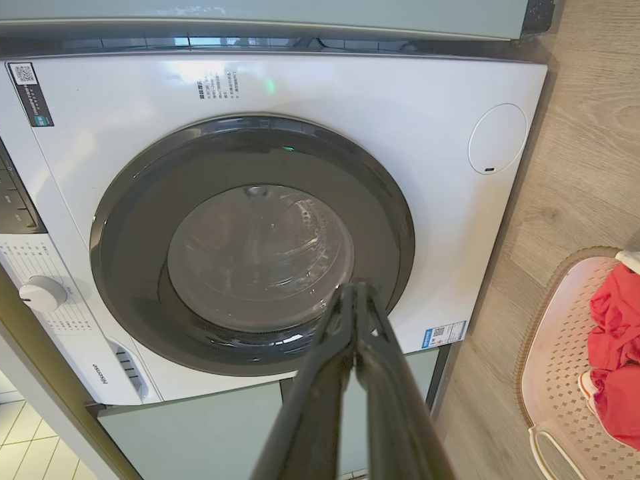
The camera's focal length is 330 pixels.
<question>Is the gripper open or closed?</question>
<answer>The gripper is closed, with its fingertips together.</answer>
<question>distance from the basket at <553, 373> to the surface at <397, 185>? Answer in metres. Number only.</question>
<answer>0.354</answer>
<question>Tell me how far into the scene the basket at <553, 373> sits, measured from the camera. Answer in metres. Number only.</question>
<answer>0.438</answer>
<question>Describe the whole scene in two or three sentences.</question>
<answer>A white front-loading washing machine with a dark round door fills most of the view, which appears turned on its side. A pale pink basket holding red fabric sits on a wood-look floor at the right. Dark gripper fingers reach in from the bottom of the photo.</answer>
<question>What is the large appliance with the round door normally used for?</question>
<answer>Washing clothes.</answer>
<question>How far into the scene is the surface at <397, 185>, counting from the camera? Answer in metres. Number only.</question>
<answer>0.487</answer>
